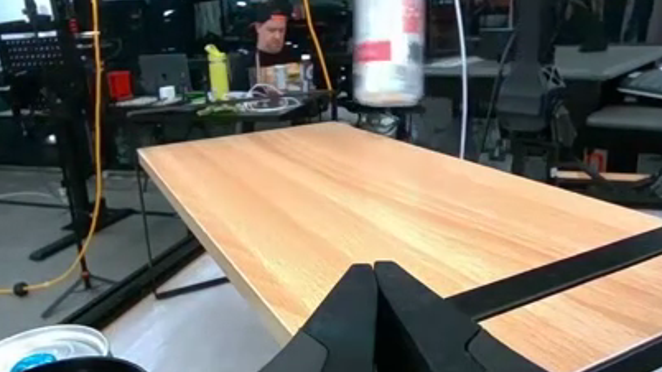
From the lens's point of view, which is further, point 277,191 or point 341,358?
point 277,191

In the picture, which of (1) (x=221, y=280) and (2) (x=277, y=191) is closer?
(2) (x=277, y=191)

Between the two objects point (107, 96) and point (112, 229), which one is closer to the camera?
point (107, 96)

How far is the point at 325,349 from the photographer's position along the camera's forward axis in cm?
6.8

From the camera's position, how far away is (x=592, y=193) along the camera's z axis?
710 millimetres

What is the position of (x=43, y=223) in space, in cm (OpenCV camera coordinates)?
(-179.1, 23.1, 325.7)

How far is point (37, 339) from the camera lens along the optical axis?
0.644 feet

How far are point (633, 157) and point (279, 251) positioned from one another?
3.077 feet

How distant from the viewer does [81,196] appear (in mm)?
2758

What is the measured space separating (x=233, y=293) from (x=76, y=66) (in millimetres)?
2144

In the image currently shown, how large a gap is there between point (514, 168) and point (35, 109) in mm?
2368

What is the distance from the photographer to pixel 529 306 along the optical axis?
18.2 centimetres

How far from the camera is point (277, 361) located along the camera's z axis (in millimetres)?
65

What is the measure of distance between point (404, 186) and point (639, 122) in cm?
82.7

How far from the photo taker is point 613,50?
132.0 centimetres

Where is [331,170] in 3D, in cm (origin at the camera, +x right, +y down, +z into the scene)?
(0.0, -1.1, 36.4)

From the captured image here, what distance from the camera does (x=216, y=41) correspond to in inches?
137.41
